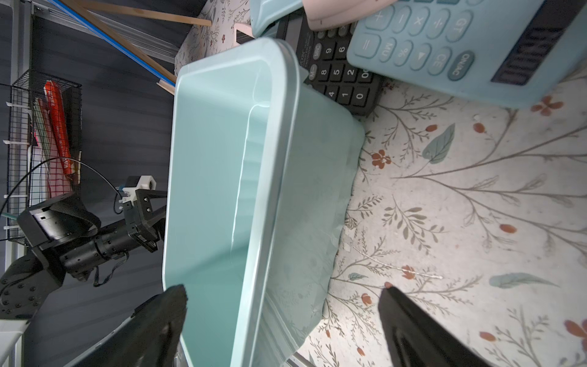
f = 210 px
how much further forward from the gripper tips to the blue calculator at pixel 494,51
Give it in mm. 93 mm.
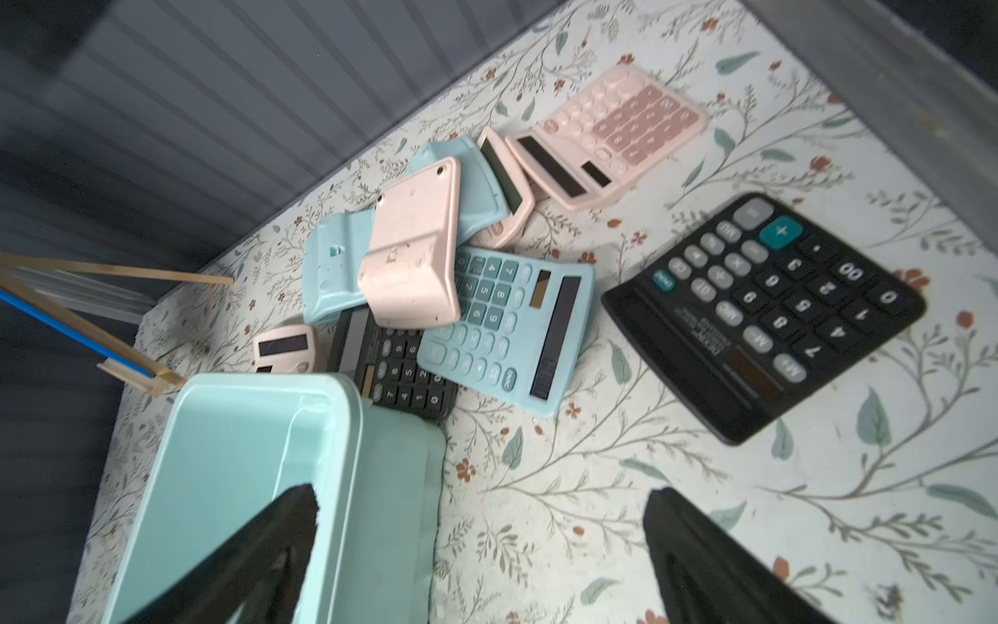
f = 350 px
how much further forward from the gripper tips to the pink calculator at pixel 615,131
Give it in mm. 295 mm.
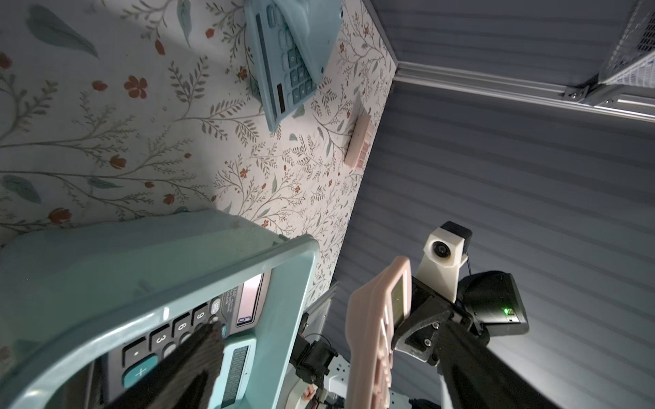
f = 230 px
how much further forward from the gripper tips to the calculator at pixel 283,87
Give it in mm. 255 mm.
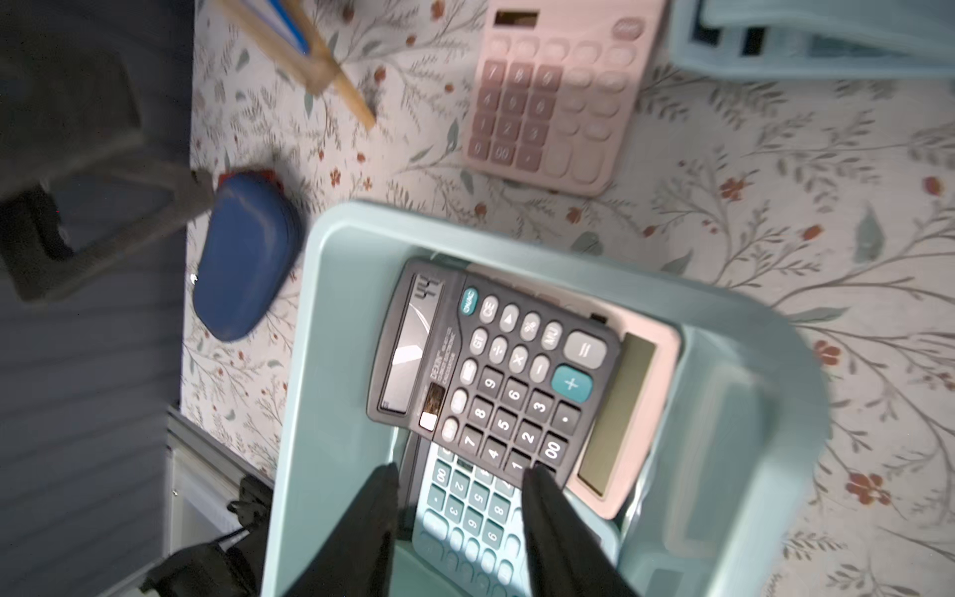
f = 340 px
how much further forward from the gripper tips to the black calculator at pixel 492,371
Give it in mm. 112 mm.
